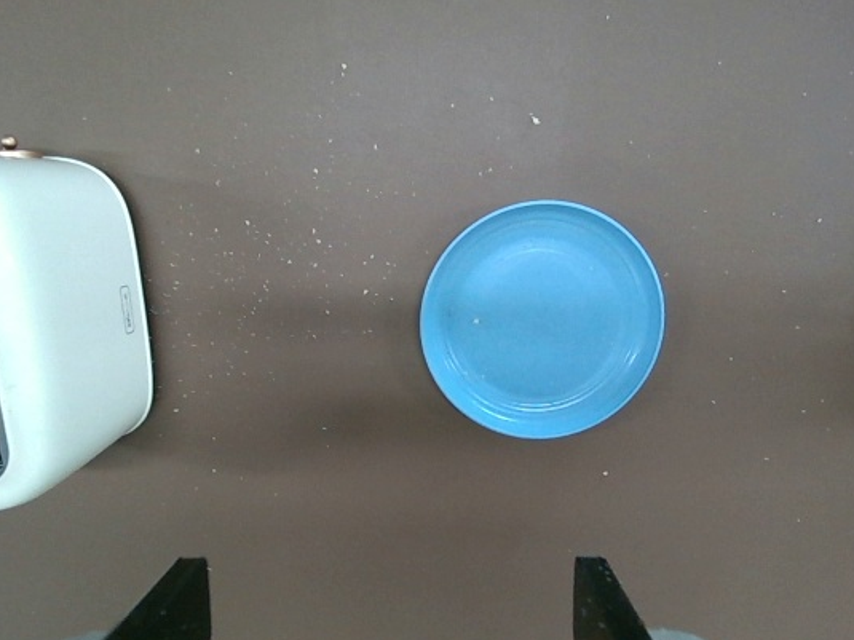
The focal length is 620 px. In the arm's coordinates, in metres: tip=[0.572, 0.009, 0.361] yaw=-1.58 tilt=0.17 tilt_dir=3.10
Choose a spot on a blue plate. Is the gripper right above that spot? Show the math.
Blue plate: pixel (543, 307)
Going straight down, the gripper lands at: (422, 304)
Gap right in the picture ≈ 0.100 m
Gap up in the picture ≈ -0.007 m
Picture right, in the arm's axes = (cos(yaw), sin(yaw)) = (cos(-1.58), sin(-1.58)) = (-0.009, -1.000)
Picture up, in the arm's axes = (-sin(yaw), cos(yaw)) = (1.000, -0.009)
Move = gap right × picture right + gap up × picture up = 0.100 × (-0.009, -1.000) + (-0.007) × (1.000, -0.009) = (-0.008, -0.100) m
Goal = tip + move = (0.572, 0.009) + (-0.008, -0.100) = (0.564, -0.091) m
Length of the move = √((-0.008)² + (-0.100)²) = 0.100 m
Lined up (within 0.02 m)? 0.100 ≥ 0.02, so no
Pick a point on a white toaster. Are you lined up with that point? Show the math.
White toaster: pixel (32, 321)
Going straight down, the gripper lands at: (422, 304)
Gap right in the picture ≈ -0.230 m
Gap up in the picture ≈ 0.021 m (as if seen from straight overhead; perspective puts the point's pixel below the landing spot)
Picture right, in the arm's axes = (cos(yaw), sin(yaw)) = (cos(-1.58), sin(-1.58)) = (-0.009, -1.000)
Picture up, in the arm's axes = (-sin(yaw), cos(yaw)) = (1.000, -0.009)
Move = gap right × picture right + gap up × picture up = -0.230 × (-0.009, -1.000) + 0.021 × (1.000, -0.009) = (0.023, 0.230) m
Goal = tip + move = (0.572, 0.009) + (0.023, 0.230) = (0.595, 0.239) m
Length of the move = √(0.023² + 0.230²) = 0.231 m
Lined up (within 0.02 m)? 0.231 ≥ 0.02, so no
